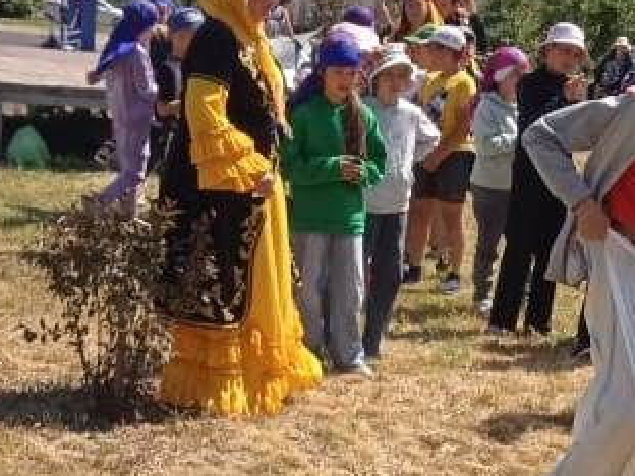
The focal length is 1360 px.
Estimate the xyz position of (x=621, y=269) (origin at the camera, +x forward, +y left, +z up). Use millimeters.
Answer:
(4197, -951, -98)

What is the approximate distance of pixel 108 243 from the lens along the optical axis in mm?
5587

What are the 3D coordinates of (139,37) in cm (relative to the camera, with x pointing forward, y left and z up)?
(894, 115, 130)

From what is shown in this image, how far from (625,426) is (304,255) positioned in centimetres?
274

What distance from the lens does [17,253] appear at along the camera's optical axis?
882cm

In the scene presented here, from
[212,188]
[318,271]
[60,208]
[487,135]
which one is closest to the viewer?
[212,188]

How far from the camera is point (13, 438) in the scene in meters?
5.48

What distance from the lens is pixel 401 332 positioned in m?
7.84

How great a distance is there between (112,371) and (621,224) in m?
2.45

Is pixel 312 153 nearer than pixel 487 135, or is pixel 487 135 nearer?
pixel 312 153

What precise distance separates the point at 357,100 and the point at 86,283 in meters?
1.56

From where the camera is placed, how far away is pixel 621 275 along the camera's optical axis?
4197 millimetres

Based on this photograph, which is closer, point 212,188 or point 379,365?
point 212,188

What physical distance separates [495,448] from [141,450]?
1.53 meters

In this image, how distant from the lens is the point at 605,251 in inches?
166

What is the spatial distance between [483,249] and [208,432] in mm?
3313

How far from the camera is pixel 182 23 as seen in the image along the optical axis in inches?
345

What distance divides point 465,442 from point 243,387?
100 cm

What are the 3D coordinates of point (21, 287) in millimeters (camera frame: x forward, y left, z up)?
(8043, 1726, -293)

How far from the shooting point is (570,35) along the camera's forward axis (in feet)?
25.1

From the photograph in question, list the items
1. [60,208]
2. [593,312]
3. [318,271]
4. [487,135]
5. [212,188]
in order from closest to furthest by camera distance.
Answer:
[593,312]
[212,188]
[318,271]
[487,135]
[60,208]

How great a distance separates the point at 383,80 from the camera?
6941 millimetres

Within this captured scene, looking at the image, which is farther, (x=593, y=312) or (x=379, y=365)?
(x=379, y=365)
